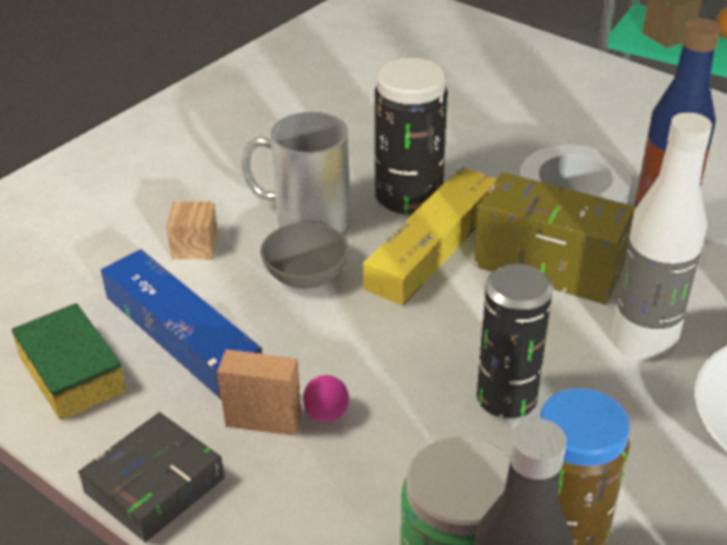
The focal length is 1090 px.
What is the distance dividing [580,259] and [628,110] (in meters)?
0.36

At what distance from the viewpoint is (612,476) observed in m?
0.72

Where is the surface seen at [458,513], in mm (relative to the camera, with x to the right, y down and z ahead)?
(63, 160, 715)

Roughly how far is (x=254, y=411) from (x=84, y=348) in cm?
16.5

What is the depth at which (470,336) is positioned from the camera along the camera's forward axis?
100.0 cm

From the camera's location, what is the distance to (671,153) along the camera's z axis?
0.86m

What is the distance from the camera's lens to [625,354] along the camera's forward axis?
3.206 ft

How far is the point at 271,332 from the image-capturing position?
100.6cm

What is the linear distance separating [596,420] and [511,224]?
338 mm

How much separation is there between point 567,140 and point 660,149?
23.1 centimetres

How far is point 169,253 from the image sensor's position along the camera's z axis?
109.8cm

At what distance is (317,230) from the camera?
42.56 inches

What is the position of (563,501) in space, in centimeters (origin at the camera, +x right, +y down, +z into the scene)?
(13.6, 15.5, 72.8)

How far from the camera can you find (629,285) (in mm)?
935

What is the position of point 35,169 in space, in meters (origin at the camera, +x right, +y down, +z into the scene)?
(-0.364, -0.115, 1.216)

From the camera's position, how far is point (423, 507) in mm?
720
